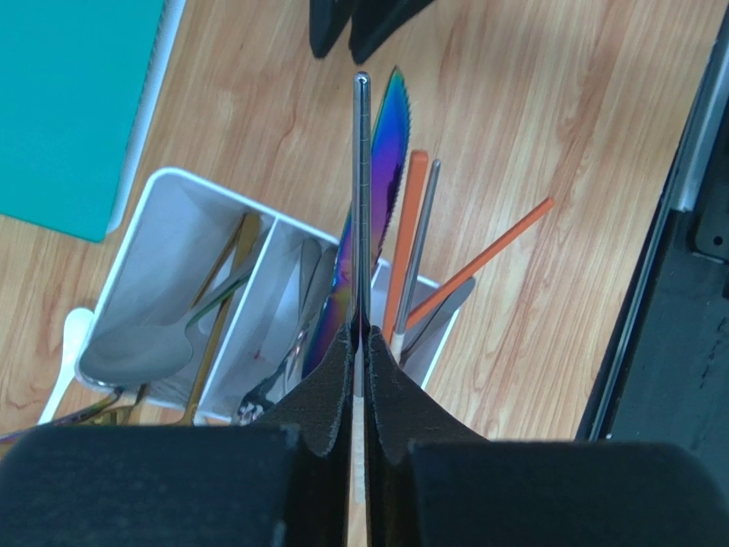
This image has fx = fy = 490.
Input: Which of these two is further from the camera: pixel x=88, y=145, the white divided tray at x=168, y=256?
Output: Pixel x=88, y=145
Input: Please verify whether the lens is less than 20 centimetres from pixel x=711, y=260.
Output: No
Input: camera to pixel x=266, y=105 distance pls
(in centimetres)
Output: About 32.7 centimetres
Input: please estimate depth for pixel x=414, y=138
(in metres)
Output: About 0.328 metres
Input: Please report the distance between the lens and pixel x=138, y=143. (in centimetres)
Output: About 32.6 centimetres
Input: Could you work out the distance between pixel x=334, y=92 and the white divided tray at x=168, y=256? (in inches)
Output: About 6.4 inches
